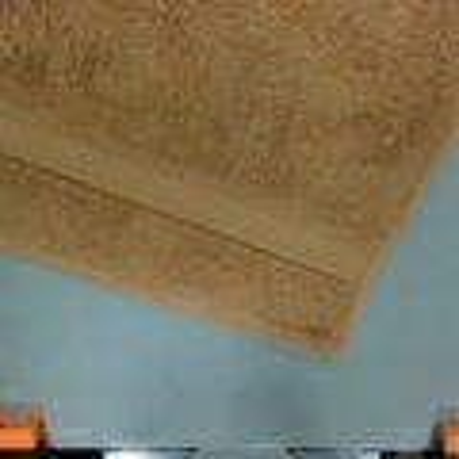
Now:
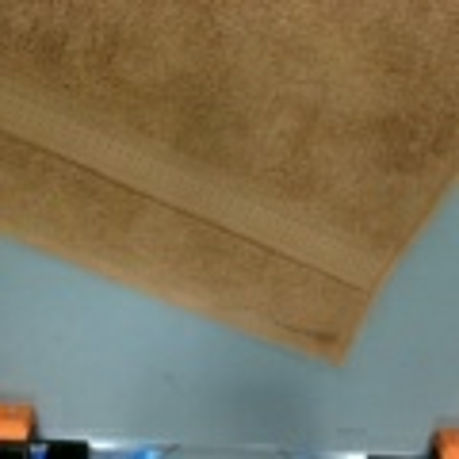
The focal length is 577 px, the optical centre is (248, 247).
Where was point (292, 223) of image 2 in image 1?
[276, 222]
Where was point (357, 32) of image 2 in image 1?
[322, 33]
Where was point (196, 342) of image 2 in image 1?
[194, 344]
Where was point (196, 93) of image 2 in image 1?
[174, 102]
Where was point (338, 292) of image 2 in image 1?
[327, 287]
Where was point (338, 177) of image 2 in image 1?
[317, 174]
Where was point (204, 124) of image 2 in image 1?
[183, 131]
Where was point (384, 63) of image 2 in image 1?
[351, 60]
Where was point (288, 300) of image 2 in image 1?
[279, 297]
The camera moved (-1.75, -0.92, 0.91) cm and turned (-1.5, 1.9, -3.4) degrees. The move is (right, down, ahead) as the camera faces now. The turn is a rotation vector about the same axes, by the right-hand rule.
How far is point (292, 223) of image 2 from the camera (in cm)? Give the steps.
In image 1: (276, 222)
Lens distortion: small
Corrected for the turn = (276, 222) rotated by (1.5, -1.9, 3.4) degrees = (259, 208)
Parallax in x = 259 − 292 = -33 px
Pixels from centre = 259 − 248 = 11 px
Depth = (focal length × move right − pixels from centre × move ahead) ÷ parallax = (577 × (-1.75) − 11 × 0.91) ÷ (-33) = (-1009.75 − 10.01) ÷ (-33) = -1019.76 ÷ (-33) = 30.9 cm
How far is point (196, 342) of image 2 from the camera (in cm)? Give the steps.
In image 1: (194, 344)
Lens distortion: small
Corrected for the turn = (194, 344) rotated by (1.5, -1.9, 3.4) degrees = (170, 325)
Parallax in x = 170 − 196 = -26 px
Pixels from centre = 170 − 248 = -78 px
Depth = (focal length × move right − pixels from centre × move ahead) ÷ parallax = (577 × (-1.75) − (-78) × 0.91) ÷ (-26) = (-1009.75 − (-70.98)) ÷ (-26) = -938.77 ÷ (-26) = 36.1 cm
